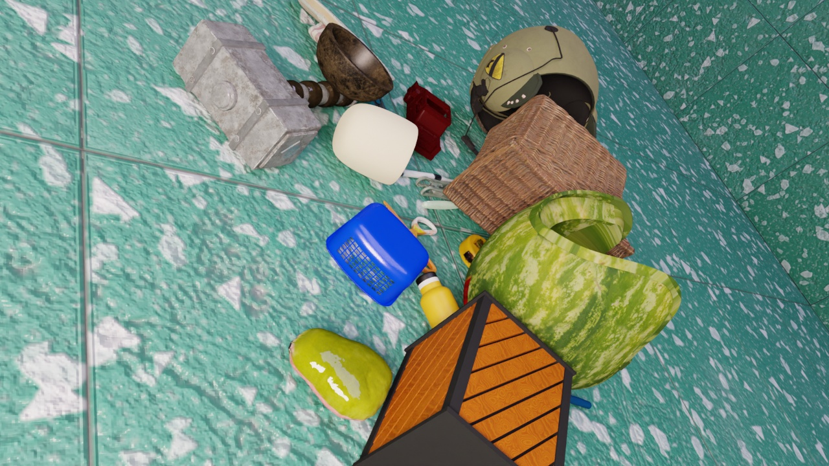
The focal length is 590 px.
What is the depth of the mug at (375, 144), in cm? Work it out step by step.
Endpoints: (336, 124), (410, 159)
Real span ≈ 11.4 cm
Span in the image = √((410 - 336)² + (159 - 124)²) = 82 px
Distance = focal length × real span / span in the image = 590 × 11.4 / 82 = 82.0 cm
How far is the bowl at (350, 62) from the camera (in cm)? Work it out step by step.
Endpoints: (320, 35), (382, 97)
Real span ≈ 12.2 cm
Span in the image = √((382 - 320)² + (97 - 35)²) = 88 px
Distance = focal length × real span / span in the image = 590 × 12.2 / 88 = 81.8 cm
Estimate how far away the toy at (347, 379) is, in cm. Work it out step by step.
Endpoints: (295, 337), (382, 404)
Real span ≈ 10.9 cm
Span in the image = √((382 - 295)² + (404 - 337)²) = 110 px
Distance = focal length × real span / span in the image = 590 × 10.9 / 110 = 58.5 cm
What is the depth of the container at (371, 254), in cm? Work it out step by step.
Endpoints: (346, 222), (410, 285)
Real span ≈ 11.1 cm
Span in the image = √((410 - 346)² + (285 - 222)²) = 90 px
Distance = focal length × real span / span in the image = 590 × 11.1 / 90 = 72.8 cm
